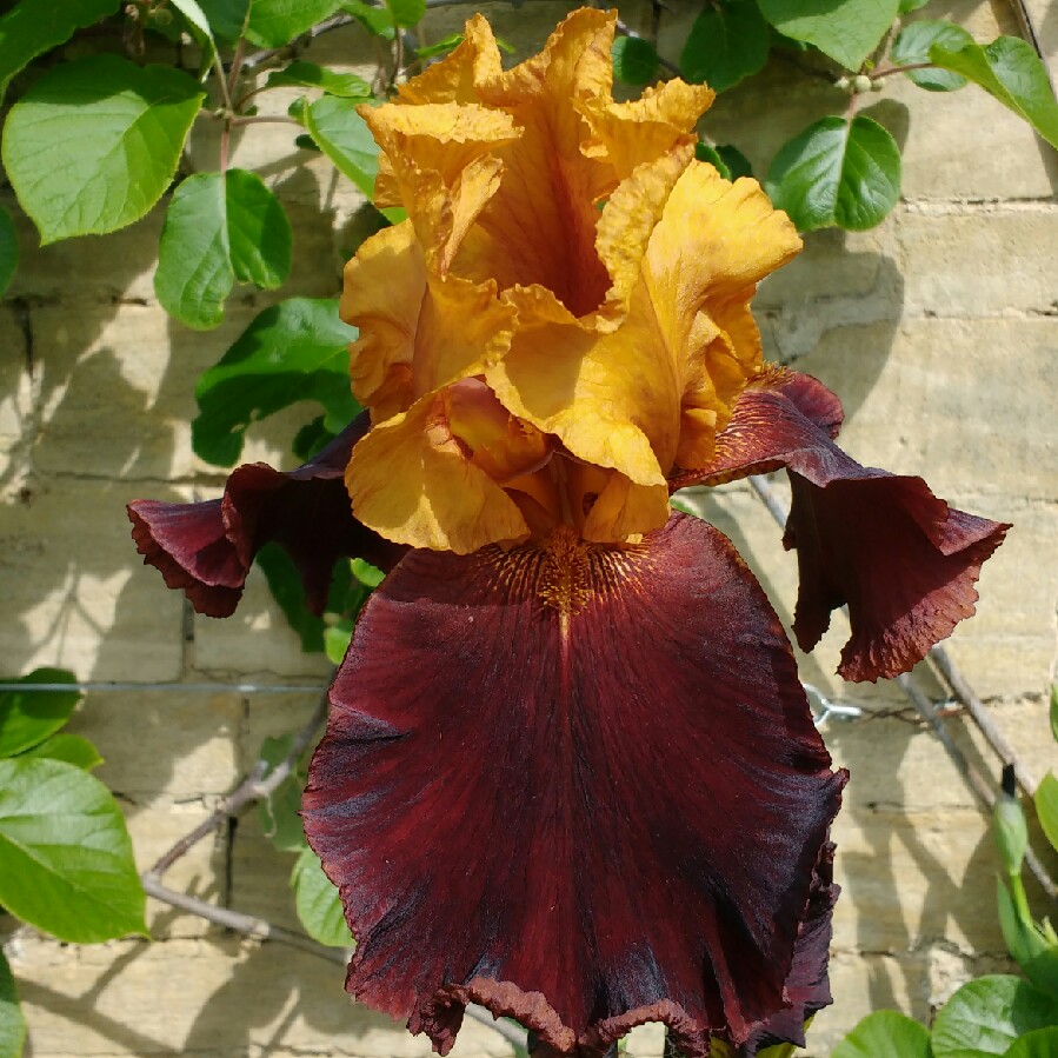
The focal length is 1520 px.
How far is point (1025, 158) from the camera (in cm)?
41.7
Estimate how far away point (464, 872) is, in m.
0.24
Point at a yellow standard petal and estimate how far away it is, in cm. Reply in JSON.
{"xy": [414, 323], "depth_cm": 25.5}
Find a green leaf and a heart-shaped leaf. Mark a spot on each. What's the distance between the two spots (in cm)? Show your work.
Green leaf: pixel (275, 376), depth ≈ 37.8 cm
Heart-shaped leaf: pixel (219, 244), depth ≈ 36.8 cm
Offset in the image plane ≈ 3.3 cm
Depth offset = 37.8 - 36.8 = 1.0 cm
Total distance = √(offset in the image plane² + depth offset²) = √(3.3² + 1.0²) = 3.4 cm
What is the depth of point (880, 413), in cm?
43.5
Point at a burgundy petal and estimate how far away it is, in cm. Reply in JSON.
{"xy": [572, 789], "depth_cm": 24.1}
